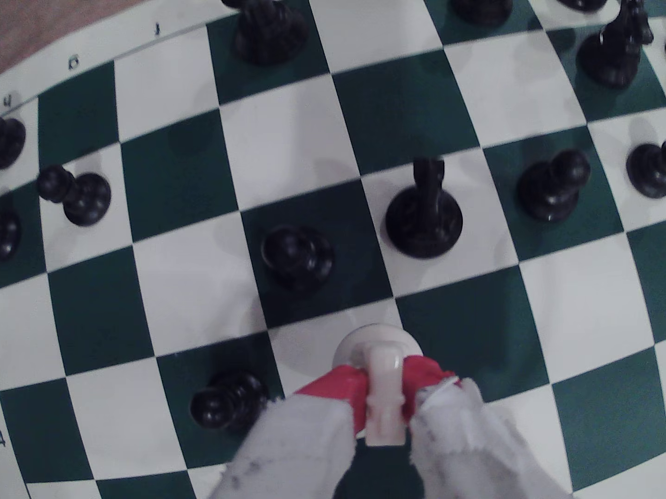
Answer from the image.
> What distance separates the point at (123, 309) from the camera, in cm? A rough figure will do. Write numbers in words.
seventeen centimetres
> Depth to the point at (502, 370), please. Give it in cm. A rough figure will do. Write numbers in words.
fifteen centimetres
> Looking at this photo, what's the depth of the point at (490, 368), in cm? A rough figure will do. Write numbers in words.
fifteen centimetres
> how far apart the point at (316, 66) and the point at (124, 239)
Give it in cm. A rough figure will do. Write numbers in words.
eight centimetres
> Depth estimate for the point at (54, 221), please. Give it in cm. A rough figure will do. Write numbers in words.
eighteen centimetres
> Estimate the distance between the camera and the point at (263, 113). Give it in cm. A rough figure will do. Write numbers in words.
seventeen centimetres
